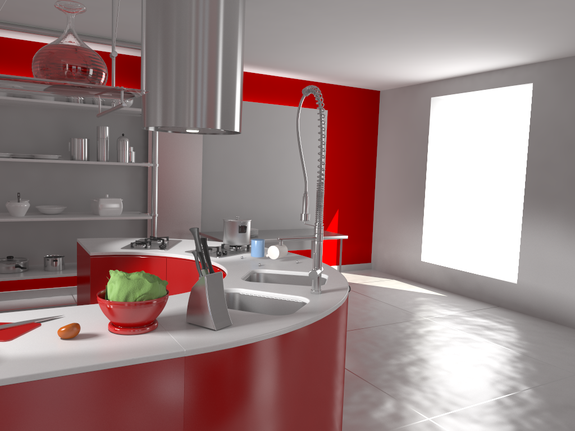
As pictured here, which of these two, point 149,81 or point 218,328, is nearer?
point 218,328

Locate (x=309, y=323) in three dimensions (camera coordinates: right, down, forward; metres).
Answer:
(0.08, 0.39, 1.82)

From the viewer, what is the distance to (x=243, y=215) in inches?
234

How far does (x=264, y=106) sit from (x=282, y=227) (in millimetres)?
1491

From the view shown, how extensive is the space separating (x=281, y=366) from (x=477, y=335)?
10.9ft

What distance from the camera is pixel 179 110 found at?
2.94 metres

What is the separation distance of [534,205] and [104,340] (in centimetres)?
477

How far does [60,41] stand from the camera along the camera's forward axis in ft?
4.80

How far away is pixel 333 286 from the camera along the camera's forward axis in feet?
7.71

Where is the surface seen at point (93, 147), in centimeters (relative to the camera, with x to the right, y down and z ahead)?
(-196, -68, 504)

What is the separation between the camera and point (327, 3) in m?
3.52

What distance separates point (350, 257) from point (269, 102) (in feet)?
8.20

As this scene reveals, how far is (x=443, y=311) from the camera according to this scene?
17.2ft

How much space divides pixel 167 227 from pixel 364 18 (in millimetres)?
2981

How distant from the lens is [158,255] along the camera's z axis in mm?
3083

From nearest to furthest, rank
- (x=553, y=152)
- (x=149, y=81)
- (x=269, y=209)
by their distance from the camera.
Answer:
(x=149, y=81)
(x=553, y=152)
(x=269, y=209)

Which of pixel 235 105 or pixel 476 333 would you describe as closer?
pixel 235 105

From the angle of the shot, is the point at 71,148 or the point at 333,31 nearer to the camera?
the point at 333,31

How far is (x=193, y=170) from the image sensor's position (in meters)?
5.51

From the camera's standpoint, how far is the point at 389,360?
150 inches

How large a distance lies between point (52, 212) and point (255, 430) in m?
3.69

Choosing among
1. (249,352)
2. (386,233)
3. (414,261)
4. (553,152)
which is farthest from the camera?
(386,233)

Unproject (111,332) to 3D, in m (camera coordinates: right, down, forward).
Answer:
(-0.56, 0.38, 1.60)
